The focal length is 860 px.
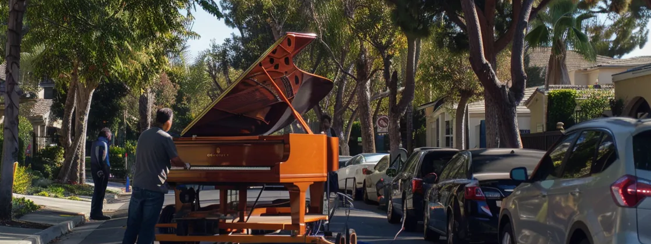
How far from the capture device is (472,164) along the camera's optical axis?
39.9ft

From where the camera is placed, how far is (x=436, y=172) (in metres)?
15.3

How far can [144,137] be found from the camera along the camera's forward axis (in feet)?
32.8

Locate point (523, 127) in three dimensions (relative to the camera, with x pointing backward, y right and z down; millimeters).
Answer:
(-39784, 8888, 236)

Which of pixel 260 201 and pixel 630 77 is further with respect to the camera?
pixel 630 77

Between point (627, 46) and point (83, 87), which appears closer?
point (83, 87)

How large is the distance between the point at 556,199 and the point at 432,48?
82.2ft

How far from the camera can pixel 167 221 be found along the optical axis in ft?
36.5

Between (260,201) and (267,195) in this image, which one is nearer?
(260,201)

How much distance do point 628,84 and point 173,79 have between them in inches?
641

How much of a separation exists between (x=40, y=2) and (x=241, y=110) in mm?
6146

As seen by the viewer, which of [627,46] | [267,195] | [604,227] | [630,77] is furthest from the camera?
[627,46]

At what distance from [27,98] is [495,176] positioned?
28749mm

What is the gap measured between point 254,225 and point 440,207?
3.35m

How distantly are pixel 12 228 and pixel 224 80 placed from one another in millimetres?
44478

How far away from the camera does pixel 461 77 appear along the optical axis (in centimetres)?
3481

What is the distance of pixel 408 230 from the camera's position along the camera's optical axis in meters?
15.6

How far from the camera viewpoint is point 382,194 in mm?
20885

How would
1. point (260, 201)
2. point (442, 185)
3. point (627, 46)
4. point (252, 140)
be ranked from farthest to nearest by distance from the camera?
1. point (627, 46)
2. point (260, 201)
3. point (442, 185)
4. point (252, 140)

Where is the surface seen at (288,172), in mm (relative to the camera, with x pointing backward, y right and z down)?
(-10122, -441, 592)

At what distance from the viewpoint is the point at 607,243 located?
6.83 m

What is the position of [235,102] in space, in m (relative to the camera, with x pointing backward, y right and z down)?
(-11.61, -1.21, -0.27)

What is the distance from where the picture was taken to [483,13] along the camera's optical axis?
2049 centimetres
